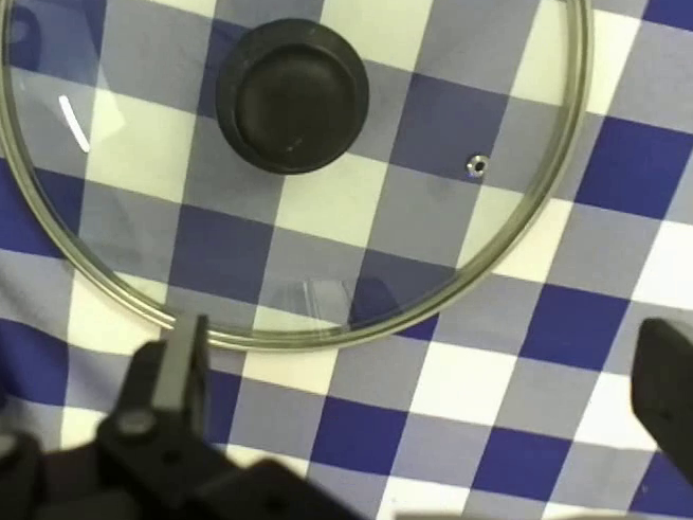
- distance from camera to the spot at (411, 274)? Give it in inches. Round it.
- About 14in from the camera.
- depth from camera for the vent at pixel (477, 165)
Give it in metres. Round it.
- The depth is 0.34m.
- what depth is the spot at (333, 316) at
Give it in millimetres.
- Approximately 358mm.
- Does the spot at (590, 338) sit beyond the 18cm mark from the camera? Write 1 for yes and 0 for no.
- 1
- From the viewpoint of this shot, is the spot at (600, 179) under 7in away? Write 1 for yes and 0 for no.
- 0
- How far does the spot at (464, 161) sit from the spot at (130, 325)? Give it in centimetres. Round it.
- About 17cm apart.
